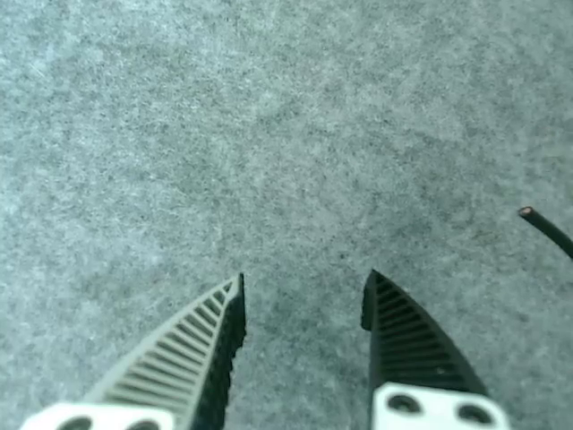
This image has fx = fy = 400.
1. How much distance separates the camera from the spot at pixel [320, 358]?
Approximately 15.8 centimeters.
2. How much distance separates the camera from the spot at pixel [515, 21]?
Approximately 19.3 centimeters.
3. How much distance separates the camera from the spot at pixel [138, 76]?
Approximately 16.4 centimeters.
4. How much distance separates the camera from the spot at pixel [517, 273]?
Approximately 17.5 centimeters.
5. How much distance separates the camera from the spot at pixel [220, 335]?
Approximately 9.5 centimeters.
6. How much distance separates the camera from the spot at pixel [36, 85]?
Approximately 15.8 centimeters.
